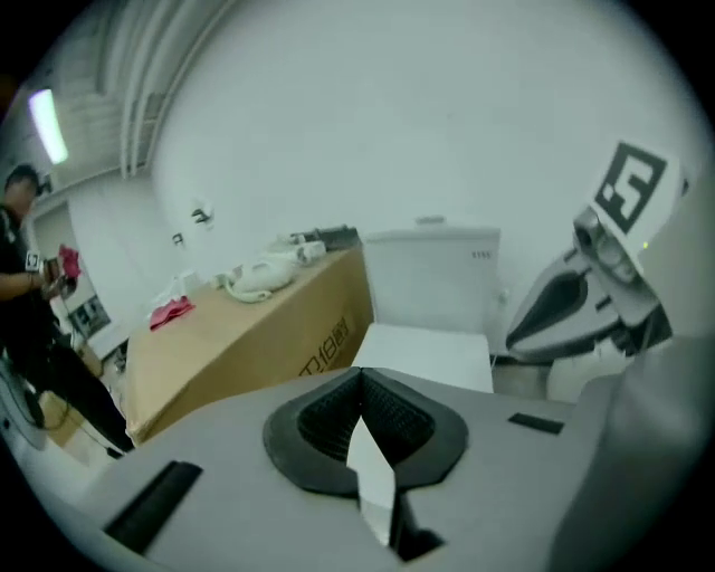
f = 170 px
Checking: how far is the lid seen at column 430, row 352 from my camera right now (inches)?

17.2 in, roughly.

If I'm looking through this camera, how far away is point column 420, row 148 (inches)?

I'd say 17.9 in.

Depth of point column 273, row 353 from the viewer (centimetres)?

33.1 cm or so.

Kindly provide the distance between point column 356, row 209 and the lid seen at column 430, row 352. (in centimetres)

Roughly 57.9 cm.

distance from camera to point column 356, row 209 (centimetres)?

Estimated at 64.6 cm.

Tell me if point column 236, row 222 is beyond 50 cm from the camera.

yes

